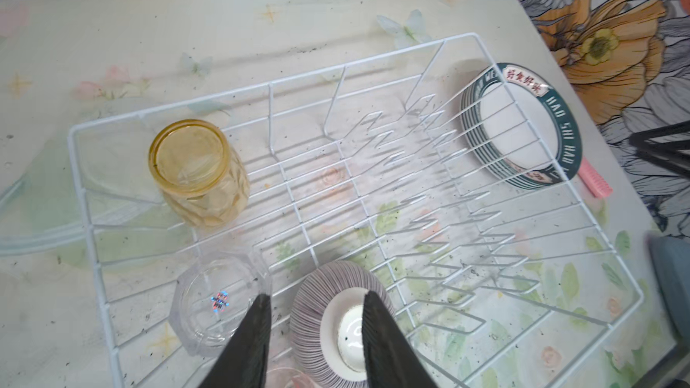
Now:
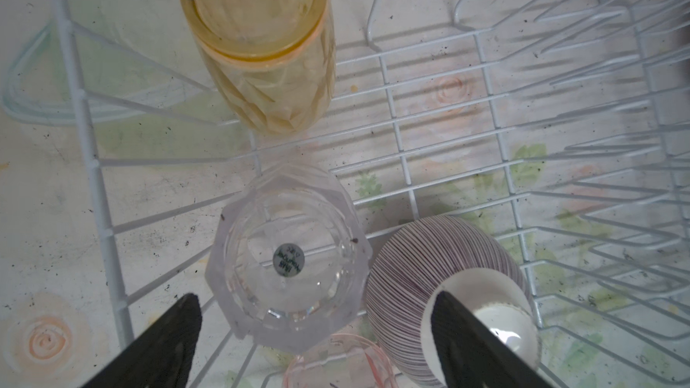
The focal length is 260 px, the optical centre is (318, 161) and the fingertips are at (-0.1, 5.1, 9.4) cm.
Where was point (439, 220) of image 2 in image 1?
[330, 264]
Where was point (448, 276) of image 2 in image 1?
[332, 298]
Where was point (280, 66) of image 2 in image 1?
[208, 191]
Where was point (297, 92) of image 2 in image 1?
[221, 201]
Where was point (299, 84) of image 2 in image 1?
[222, 196]
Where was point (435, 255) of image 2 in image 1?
[324, 287]
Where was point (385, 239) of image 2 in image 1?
[298, 287]
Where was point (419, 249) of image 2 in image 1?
[316, 286]
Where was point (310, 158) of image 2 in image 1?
[239, 240]
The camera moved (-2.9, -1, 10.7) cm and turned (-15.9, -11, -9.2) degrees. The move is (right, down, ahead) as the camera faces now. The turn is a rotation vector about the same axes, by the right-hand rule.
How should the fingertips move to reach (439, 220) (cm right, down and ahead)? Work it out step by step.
In image 1: (330, 264)
Lens distortion: small
With the camera's turn undone = (330, 264) rotated by (15.9, 11, 9.2) degrees = (368, 193)
Shift in x = 368 − 439 = -71 px
Pixels from centre = 368 − 318 = 50 px
Depth = (focal length × move right − pixels from centre × move ahead) / shift = (260 × (-2.9) − 50 × 10.7) / (-71) = (-754 − 535) / (-71) = -1289 / (-71) = 18.2 cm
Right of the camera ≈ 8.5 cm
Down from the camera ≈ 3.9 cm
Offset = (right, down, depth) − fingertips = (8.5, 3.9, 18.2) − (-0.1, 5.1, 9.4) = (8.6, -1.2, 8.8) cm
Between the fingers? no
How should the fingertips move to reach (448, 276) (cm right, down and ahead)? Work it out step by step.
In image 1: (332, 298)
Lens distortion: small
With the camera's turn undone = (332, 298) rotated by (15.9, 11, 9.2) degrees = (364, 222)
Shift in x = 364 − 448 = -84 px
Pixels from centre = 364 − 318 = 46 px
Depth = (focal length × move right − pixels from centre × move ahead) / shift = (260 × (-2.9) − 46 × 10.7) / (-84) = (-754 − 492.2) / (-84) = -1246.2 / (-84) = 14.8 cm
Right of the camera ≈ 7.4 cm
Down from the camera ≈ 6.2 cm
Offset = (right, down, depth) − fingertips = (7.4, 6.2, 14.8) − (-0.1, 5.1, 9.4) = (7.5, 1.1, 5.4) cm
Between the fingers? no
